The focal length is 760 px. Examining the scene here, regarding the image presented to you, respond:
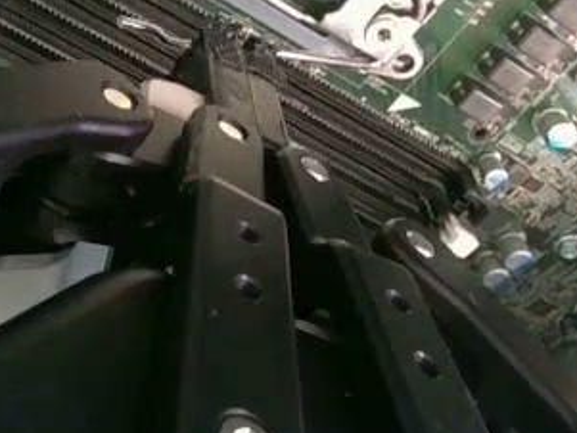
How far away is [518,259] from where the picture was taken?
0.23 metres

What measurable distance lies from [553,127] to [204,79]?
0.346ft

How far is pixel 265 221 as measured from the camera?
0.322ft

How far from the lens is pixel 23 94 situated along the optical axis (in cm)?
9.5

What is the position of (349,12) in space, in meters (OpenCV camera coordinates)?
(0.014, -0.048, 0.180)

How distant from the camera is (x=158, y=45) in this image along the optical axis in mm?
186

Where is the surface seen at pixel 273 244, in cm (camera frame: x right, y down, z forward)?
(-0.2, 0.3, 9.5)

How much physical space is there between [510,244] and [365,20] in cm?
8.9

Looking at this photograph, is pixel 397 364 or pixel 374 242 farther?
pixel 374 242

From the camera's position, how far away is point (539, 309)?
26.0cm

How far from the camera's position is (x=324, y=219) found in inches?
4.49

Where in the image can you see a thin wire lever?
(158, 29)

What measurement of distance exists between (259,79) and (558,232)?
0.13 metres

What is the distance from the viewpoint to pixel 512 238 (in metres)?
0.24

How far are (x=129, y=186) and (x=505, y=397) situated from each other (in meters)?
0.06

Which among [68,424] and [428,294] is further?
[428,294]

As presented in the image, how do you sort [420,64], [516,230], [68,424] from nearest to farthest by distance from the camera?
1. [68,424]
2. [420,64]
3. [516,230]

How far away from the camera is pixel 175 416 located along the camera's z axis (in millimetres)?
64
